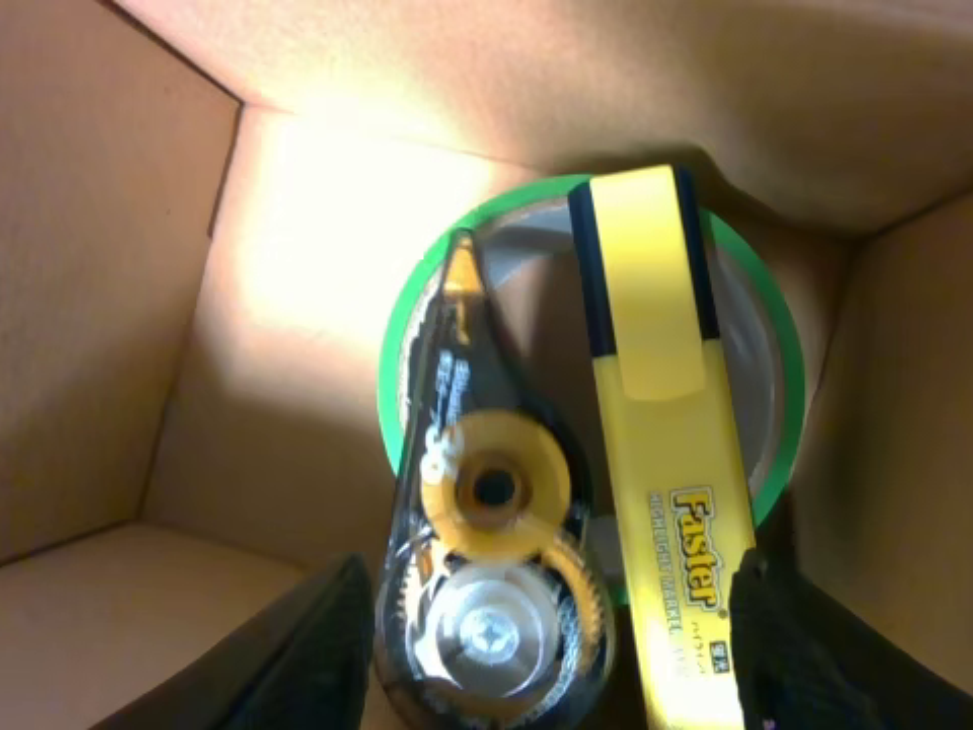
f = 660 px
Query: TCP to the box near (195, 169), side/vertical/depth components in centimetres? A rough figure will do. Say it as you would aloud.
Result: ten centimetres to the left, four centimetres up, eleven centimetres forward
Query: For alignment with the yellow highlighter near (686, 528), is a rightward move of the end effector required? (yes/no)
Result: yes
